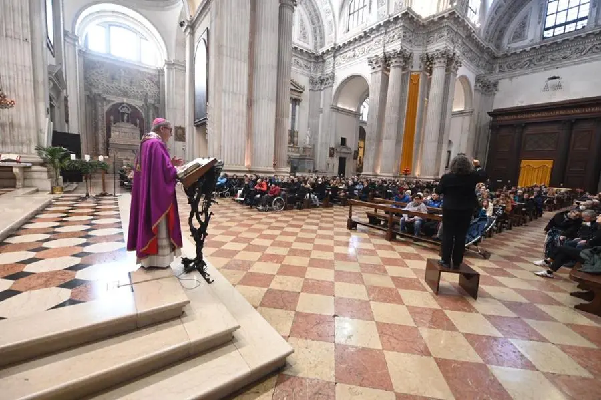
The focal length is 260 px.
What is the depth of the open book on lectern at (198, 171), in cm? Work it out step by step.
Edges: (181, 182), (214, 157)
Real size ≈ 39.5 cm
Size in pixels = sqrt((214 - 181)^2 + (182 - 157)^2) = 41 px
Distance from the camera = focal length * real size / size in pixels = 260 * 39.5 / 41 = 250.5 cm
